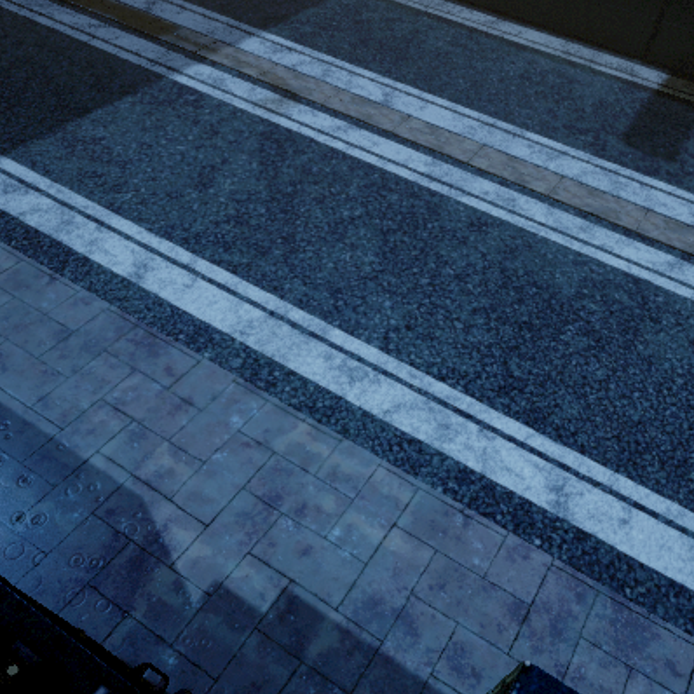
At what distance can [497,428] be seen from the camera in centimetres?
510

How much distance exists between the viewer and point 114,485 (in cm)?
476

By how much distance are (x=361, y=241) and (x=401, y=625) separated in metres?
4.50

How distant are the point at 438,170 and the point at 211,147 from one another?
121 inches

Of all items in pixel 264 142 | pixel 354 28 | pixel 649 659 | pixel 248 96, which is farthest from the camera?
pixel 354 28

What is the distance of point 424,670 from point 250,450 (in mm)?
2346

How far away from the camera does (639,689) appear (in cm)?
353

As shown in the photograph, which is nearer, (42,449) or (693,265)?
(42,449)

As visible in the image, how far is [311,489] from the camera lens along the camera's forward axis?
4703 mm

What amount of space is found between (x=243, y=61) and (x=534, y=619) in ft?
30.8

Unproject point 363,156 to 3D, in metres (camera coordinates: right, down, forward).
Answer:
(0.27, -2.58, 8.21)

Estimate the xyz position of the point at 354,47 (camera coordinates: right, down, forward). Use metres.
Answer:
(0.20, -5.05, 10.48)

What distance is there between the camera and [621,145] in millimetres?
8569

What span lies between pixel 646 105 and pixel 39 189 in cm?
912

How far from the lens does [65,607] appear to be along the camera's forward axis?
4.08 meters

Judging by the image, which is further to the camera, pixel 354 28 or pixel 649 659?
pixel 354 28

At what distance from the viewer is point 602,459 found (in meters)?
4.85

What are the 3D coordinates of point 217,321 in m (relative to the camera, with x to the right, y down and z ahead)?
(-1.31, -0.22, 6.04)

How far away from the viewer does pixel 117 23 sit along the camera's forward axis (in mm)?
10804

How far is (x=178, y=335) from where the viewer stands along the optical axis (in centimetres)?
591

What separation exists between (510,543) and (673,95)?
29.8ft

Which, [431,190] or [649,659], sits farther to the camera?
[431,190]

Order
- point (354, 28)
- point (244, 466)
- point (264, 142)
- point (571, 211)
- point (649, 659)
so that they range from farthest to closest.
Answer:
1. point (354, 28)
2. point (264, 142)
3. point (571, 211)
4. point (244, 466)
5. point (649, 659)
